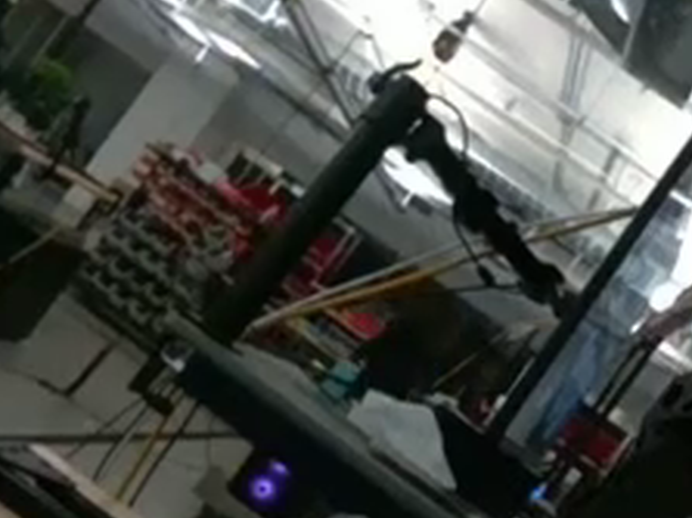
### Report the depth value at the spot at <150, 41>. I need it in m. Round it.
approximately 5.77 m

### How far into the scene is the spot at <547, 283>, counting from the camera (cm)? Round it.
approximately 145 cm

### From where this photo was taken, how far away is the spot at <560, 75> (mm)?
approximately 5394 mm

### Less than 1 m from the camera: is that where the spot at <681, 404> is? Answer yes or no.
yes

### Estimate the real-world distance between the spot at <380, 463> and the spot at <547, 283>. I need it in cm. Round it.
approximately 43 cm

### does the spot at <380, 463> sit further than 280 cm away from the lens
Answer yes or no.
no

